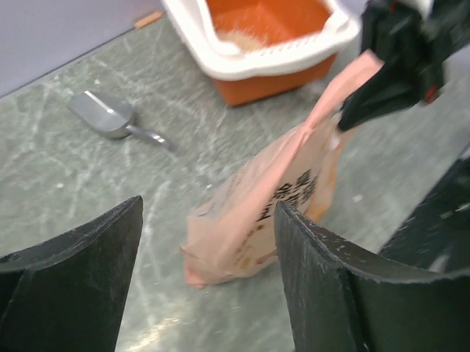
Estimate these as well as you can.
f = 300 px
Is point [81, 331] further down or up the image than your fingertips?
down
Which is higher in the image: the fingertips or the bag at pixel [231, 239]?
the fingertips
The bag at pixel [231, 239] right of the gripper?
yes
